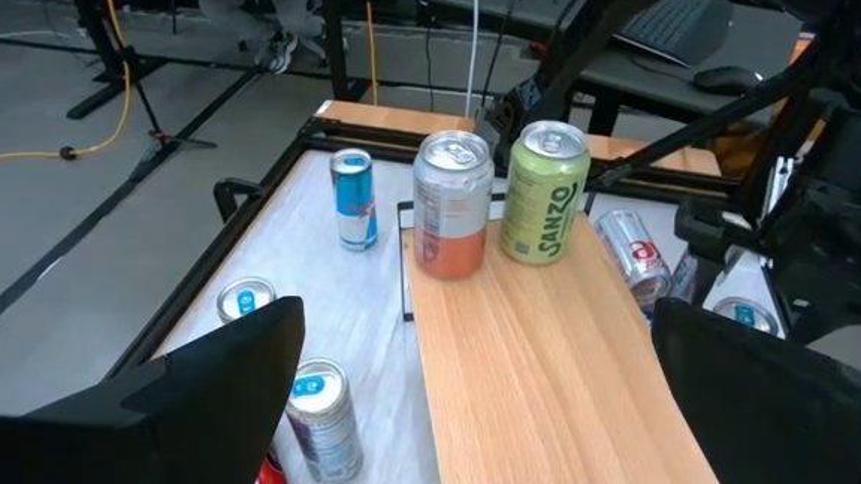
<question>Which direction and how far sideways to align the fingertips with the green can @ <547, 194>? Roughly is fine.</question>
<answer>Probably 85 mm right.</answer>
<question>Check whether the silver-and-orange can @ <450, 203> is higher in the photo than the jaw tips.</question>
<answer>Yes.</answer>
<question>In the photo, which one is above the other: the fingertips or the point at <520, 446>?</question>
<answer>In the photo, the fingertips are above the point at <520, 446>.</answer>
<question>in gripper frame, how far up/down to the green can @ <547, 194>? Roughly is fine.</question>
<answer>The TCP, moving up or down in gripper coordinates to center on the green can @ <547, 194>, needs to go 51 mm down.</answer>
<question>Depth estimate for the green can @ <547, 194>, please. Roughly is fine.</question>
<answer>Around 394 mm.</answer>
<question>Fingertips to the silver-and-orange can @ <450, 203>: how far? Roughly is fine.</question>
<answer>The gap is 271 mm.</answer>
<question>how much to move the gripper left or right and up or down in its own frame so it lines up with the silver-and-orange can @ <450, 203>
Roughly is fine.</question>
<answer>Move the gripper 5 mm right and 53 mm down.</answer>
